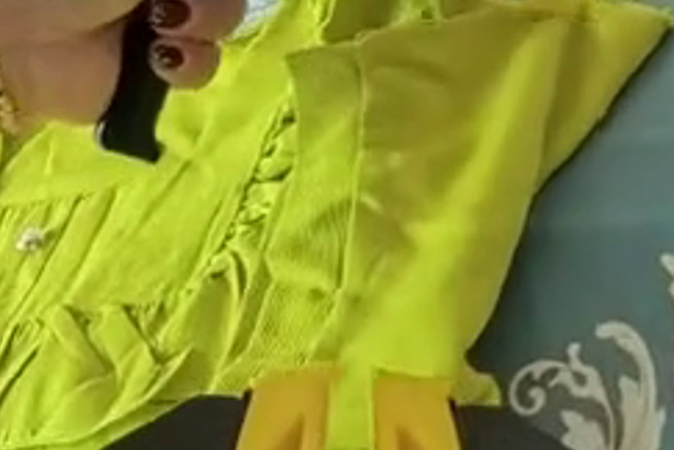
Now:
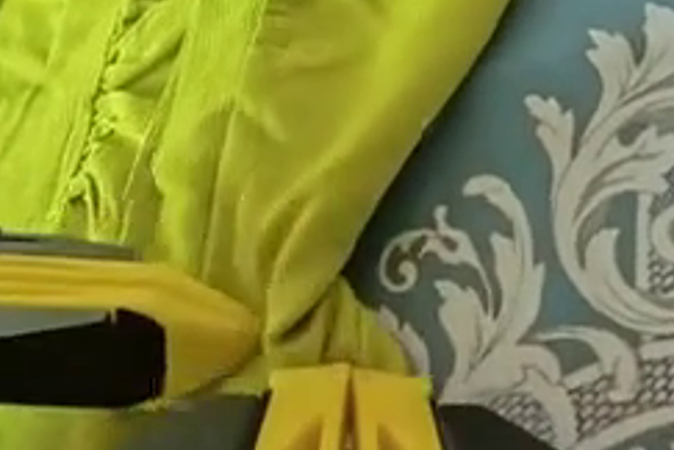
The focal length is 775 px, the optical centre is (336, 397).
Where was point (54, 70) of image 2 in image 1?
[204, 151]
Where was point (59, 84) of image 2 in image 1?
[209, 165]
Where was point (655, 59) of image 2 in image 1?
out of view
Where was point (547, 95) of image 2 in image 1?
out of view
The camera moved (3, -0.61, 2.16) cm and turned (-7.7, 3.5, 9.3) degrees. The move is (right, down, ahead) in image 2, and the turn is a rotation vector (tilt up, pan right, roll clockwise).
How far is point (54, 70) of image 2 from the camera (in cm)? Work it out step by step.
Same point in image 1: (204, 151)
Lens distortion: too large to triangulate
Depth ≈ 45.0 cm
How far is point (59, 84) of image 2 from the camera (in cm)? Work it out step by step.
Same point in image 1: (209, 165)
Lens distortion: too large to triangulate
Depth ≈ 44.0 cm
